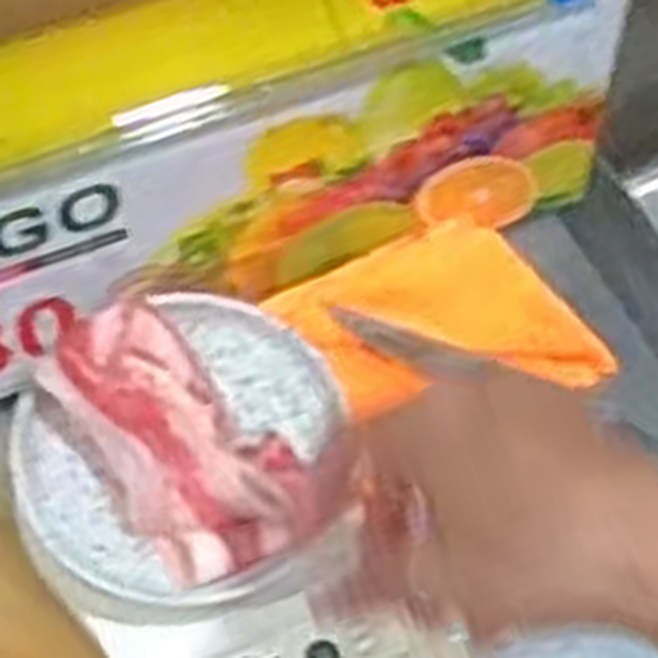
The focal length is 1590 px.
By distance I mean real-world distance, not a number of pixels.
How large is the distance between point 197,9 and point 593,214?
0.837ft

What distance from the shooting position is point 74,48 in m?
0.693

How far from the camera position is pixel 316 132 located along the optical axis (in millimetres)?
666

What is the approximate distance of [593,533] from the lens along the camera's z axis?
42.9cm

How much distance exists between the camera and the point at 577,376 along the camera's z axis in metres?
0.737

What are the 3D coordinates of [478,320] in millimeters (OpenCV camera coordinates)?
(69, -3, 740)

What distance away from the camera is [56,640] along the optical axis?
25.75 inches

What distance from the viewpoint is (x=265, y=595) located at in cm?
61.5

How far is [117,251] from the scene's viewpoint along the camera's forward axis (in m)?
0.669

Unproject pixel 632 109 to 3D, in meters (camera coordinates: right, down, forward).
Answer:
(0.238, -0.171, 1.278)

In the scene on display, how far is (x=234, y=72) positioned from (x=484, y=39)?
0.349 ft

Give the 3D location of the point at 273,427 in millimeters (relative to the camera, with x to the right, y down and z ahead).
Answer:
(-23, 40, 652)

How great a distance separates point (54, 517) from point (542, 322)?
252mm

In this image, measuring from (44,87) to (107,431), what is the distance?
16.0 cm

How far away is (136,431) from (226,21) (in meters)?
0.192

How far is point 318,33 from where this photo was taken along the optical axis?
0.699 metres

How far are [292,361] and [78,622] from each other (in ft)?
0.457

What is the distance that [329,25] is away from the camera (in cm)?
70.1
